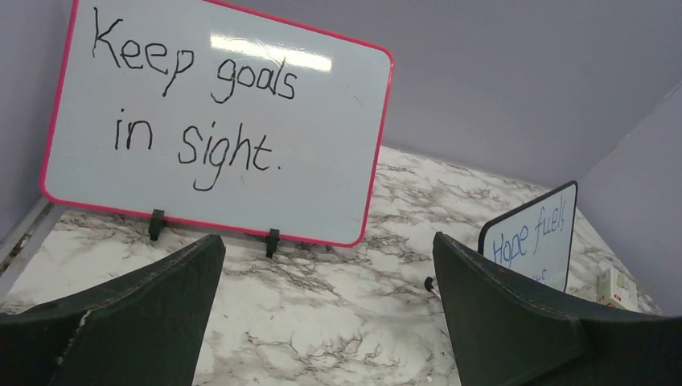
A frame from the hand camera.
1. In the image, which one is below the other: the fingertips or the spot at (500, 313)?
The spot at (500, 313) appears below the fingertips in the image.
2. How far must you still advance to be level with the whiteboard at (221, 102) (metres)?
About 0.31 m, forward only.
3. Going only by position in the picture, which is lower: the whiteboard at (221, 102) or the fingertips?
In the picture, the fingertips appear lower than the whiteboard at (221, 102).
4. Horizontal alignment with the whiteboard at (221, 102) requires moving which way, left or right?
The answer is left.
